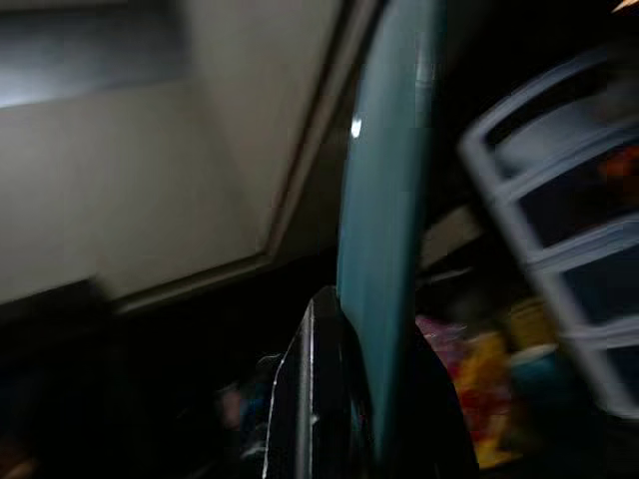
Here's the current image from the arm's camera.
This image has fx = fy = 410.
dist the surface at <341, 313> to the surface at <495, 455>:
526 mm
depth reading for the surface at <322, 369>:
71 mm
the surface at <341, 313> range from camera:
87 mm
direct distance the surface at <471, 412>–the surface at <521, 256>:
221 mm
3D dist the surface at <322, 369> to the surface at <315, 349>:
5 mm
